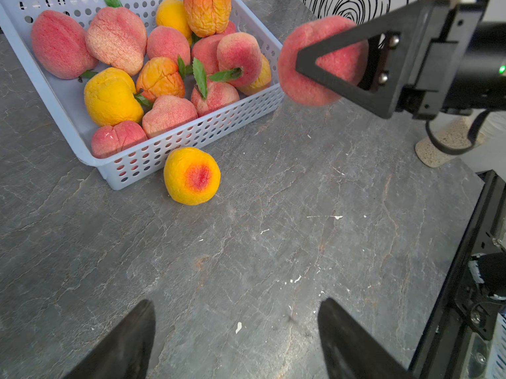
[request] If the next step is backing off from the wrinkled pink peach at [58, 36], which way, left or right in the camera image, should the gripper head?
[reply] right
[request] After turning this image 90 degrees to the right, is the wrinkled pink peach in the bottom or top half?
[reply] top
